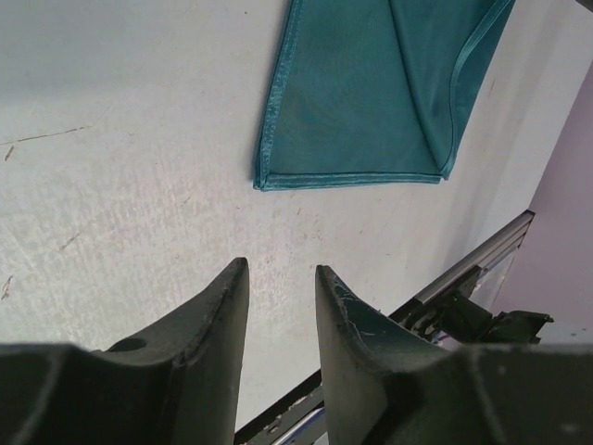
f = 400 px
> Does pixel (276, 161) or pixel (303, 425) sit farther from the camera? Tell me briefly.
Farther: pixel (303, 425)
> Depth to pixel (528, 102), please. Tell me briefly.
About 500 millimetres.
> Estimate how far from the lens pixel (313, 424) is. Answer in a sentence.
The camera is 485 millimetres from pixel (313, 424).
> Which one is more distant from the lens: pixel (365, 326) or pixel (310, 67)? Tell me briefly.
Pixel (310, 67), I'd say.
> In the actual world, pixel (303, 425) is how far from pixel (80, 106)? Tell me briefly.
Somewhere around 429 millimetres.
